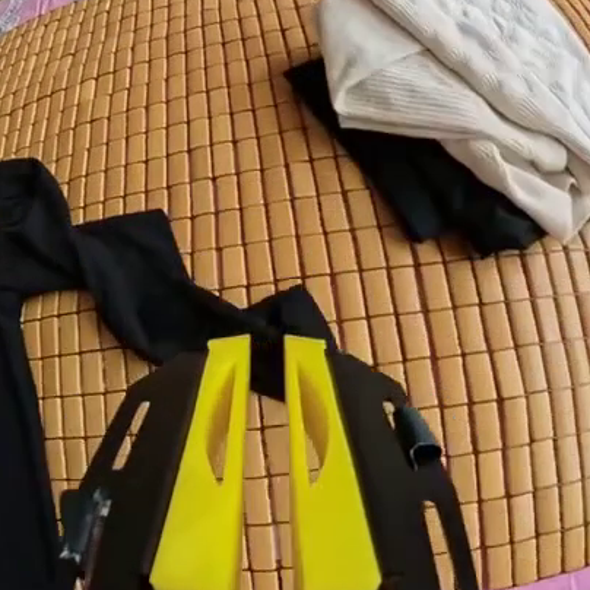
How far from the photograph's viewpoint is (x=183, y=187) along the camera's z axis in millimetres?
350

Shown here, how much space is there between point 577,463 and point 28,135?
2.065 feet

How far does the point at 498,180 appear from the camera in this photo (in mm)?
265

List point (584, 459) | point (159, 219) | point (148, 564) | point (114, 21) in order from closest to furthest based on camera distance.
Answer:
point (148, 564), point (584, 459), point (159, 219), point (114, 21)

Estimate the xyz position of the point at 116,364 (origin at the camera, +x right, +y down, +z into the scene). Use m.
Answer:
(-0.145, 0.054, 0.309)

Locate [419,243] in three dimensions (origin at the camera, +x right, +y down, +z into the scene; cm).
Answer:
(9.4, -4.0, 30.0)

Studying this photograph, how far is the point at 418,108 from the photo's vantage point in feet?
0.927

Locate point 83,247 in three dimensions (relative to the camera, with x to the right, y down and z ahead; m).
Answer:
(-0.180, -0.044, 0.323)

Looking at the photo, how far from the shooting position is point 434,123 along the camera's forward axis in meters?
0.276

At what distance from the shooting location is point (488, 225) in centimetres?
27.3

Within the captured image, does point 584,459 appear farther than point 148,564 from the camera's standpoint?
Yes

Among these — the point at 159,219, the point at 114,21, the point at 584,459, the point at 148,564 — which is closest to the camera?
the point at 148,564

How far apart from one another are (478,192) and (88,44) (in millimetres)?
495

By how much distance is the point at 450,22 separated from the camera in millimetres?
285

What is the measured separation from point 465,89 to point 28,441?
1.503 feet

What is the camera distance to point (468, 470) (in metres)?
0.260

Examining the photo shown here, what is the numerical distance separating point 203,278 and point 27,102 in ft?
1.191

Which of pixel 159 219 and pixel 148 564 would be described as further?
pixel 159 219

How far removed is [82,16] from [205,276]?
47.0 cm

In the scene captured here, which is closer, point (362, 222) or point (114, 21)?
point (362, 222)

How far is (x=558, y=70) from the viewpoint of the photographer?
29.4 centimetres

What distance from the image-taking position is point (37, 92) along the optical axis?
42.2 centimetres

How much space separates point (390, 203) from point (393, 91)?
88mm
